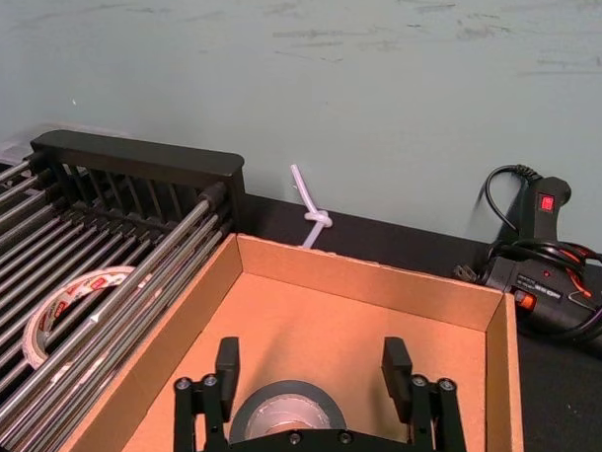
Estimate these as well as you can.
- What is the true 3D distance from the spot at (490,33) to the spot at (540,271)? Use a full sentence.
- The 3D distance between the spot at (490,33) and the spot at (540,271) comes to 16.1 centimeters.
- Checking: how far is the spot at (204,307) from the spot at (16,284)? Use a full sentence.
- The distance of the spot at (204,307) from the spot at (16,284) is about 17.5 centimeters.
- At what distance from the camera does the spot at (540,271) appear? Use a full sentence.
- The range from the camera to the spot at (540,271) is 25.4 centimeters.
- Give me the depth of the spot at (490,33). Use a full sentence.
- The spot at (490,33) has a depth from the camera of 25.8 centimeters.
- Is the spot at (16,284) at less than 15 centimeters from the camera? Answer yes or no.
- No.
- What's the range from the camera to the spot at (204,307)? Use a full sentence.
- The distance between the lens and the spot at (204,307) is 27.8 centimeters.
